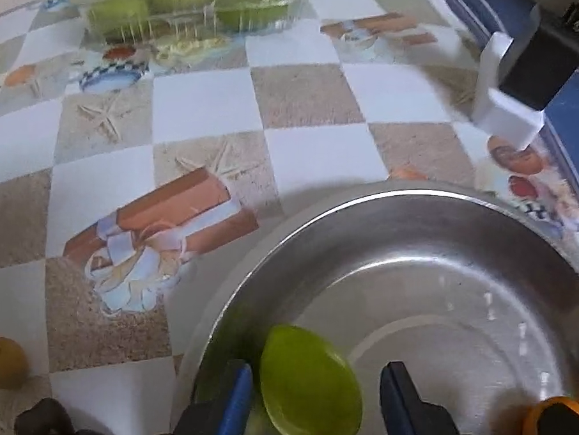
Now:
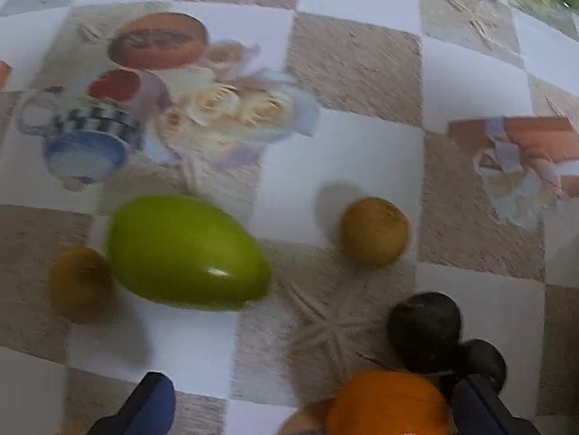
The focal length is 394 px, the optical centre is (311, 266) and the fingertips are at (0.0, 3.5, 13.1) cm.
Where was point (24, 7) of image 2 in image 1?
out of view
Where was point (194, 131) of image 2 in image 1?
out of view
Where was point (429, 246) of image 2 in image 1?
[56, 358]
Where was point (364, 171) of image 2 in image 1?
[7, 314]
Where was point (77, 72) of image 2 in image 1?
out of view
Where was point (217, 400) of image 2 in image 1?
out of view
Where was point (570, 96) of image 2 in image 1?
[213, 139]
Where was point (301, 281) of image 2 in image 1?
out of view
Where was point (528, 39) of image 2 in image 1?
[167, 104]
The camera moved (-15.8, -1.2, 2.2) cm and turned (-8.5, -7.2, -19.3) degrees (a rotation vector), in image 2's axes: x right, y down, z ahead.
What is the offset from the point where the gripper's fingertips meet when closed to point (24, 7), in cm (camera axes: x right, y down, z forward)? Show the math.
In image 1: out of view, so can't triangulate
Depth ≈ 15.6 cm
Right of the camera ≈ -18.1 cm
Down from the camera ≈ -16.3 cm
From the fingertips = (right, down, depth) - fingertips = (-18.1, -16.3, 15.6) - (0.0, 3.5, 13.1) = (-18.1, -19.8, 2.5) cm
Would closing now pinch that exact spot? no
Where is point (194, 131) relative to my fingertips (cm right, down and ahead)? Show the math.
In image 1: out of view, so can't triangulate
Depth ≈ 15.3 cm
Right of the camera ≈ -4.9 cm
Down from the camera ≈ -5.7 cm
From the fingertips = (right, down, depth) - fingertips = (-4.9, -5.7, 15.3) - (0.0, 3.5, 13.1) = (-4.9, -9.2, 2.2) cm
Would closing now pinch that exact spot? no
